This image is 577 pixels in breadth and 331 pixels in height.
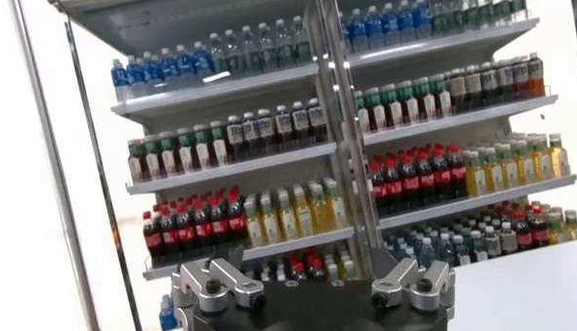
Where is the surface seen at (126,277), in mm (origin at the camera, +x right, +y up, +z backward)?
(-625, -431, -1212)

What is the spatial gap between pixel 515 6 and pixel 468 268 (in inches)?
52.12

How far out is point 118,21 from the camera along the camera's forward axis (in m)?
1.347

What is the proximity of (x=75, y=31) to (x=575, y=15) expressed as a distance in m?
2.375

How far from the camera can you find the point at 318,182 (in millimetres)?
1433

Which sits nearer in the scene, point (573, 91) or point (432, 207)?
point (432, 207)

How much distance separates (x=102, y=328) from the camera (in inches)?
75.25

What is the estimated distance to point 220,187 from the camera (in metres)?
1.588

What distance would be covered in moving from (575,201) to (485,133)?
0.865 m

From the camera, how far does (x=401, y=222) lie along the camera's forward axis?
4.256 feet

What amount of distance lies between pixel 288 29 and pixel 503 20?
938 mm

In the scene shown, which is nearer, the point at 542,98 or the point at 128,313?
the point at 542,98

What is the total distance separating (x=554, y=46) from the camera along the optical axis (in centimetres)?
192.7

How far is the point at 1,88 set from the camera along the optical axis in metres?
1.852

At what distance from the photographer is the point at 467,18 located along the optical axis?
54.11 inches

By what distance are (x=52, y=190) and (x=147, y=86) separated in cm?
106.7

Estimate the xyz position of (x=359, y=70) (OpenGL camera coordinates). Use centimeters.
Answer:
(32.1, 42.7, -144.7)

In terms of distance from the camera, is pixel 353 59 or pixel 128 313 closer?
pixel 353 59

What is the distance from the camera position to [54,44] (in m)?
1.884

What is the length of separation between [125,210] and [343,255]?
125.6 cm

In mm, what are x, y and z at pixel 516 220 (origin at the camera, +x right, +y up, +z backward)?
(968, -232, -1335)
